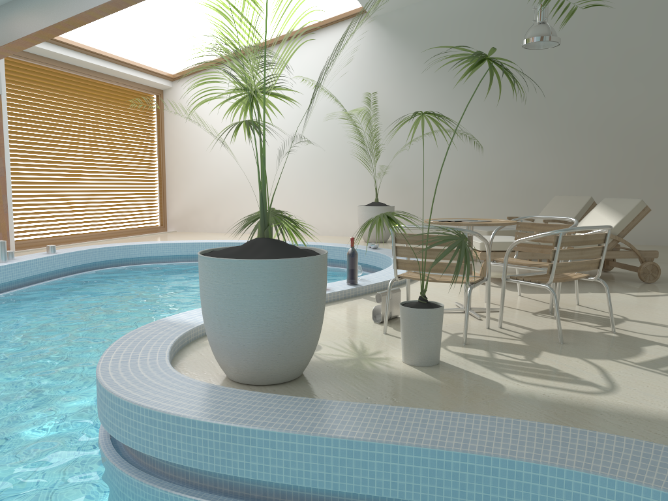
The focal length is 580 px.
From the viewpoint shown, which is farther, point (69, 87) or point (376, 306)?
point (69, 87)

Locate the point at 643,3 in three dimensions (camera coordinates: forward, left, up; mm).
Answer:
(9580, -5126, 4089)

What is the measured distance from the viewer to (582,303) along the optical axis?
4.90m

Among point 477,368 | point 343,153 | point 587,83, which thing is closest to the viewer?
point 477,368

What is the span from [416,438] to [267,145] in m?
10.2

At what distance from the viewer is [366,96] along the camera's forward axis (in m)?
11.1

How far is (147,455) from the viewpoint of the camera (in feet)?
8.40

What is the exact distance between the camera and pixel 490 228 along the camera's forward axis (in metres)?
7.59

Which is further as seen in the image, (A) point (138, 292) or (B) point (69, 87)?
(B) point (69, 87)

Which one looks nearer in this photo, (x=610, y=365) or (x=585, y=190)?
(x=610, y=365)

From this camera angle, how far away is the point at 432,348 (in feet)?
10.4

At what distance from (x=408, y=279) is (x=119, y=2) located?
518cm

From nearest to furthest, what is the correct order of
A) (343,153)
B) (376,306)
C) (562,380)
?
1. (562,380)
2. (376,306)
3. (343,153)

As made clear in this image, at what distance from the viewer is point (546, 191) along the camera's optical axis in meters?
10.3

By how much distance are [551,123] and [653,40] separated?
202 centimetres

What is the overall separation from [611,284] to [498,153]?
5033mm

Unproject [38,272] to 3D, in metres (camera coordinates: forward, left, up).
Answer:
(7.26, 3.71, -0.27)

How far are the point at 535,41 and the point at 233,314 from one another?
22.0 feet

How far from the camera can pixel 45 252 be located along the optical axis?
782 cm

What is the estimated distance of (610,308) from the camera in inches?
155

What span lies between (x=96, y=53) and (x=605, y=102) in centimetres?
871

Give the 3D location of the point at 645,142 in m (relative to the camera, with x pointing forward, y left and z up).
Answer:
(9.78, -5.27, 1.83)

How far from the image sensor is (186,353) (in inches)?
134
